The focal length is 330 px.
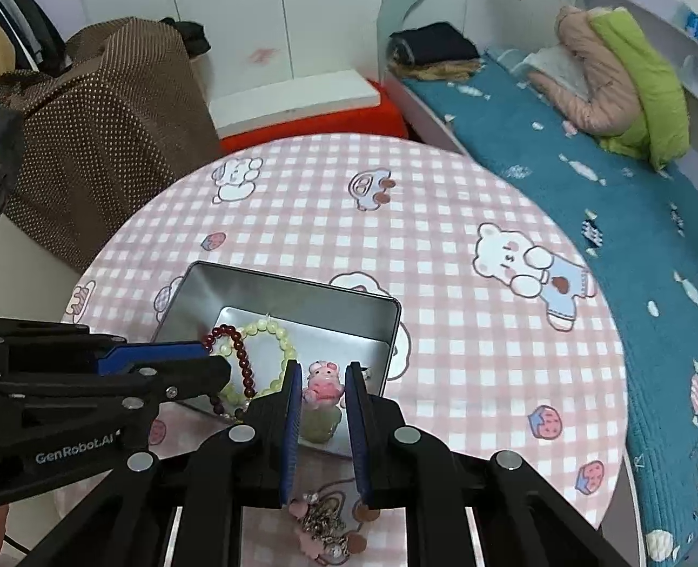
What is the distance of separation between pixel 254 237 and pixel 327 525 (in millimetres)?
253

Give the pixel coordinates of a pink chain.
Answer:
[324, 528]

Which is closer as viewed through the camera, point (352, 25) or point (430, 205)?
point (430, 205)

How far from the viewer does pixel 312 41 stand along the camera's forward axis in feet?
3.532

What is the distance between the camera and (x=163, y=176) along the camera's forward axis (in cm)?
60.7

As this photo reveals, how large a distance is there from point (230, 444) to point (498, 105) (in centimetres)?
124.4

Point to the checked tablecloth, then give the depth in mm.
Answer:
(458,368), 233 mm

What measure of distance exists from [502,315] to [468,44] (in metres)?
1.223

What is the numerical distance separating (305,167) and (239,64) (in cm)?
109.7

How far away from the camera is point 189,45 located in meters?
0.805

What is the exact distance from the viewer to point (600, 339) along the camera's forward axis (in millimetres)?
234

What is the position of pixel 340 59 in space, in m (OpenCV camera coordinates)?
(-0.016, -0.939, 1.171)

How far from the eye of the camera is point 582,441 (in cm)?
19.0

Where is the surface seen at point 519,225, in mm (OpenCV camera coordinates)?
(174, -59, 305)

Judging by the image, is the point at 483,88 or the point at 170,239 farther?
the point at 483,88

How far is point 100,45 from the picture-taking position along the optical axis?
0.575m

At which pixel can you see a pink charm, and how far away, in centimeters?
[322,382], 14.3 centimeters

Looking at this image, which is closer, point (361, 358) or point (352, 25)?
point (361, 358)

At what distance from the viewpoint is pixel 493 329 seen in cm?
24.8

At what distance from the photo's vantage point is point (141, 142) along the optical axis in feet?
1.754
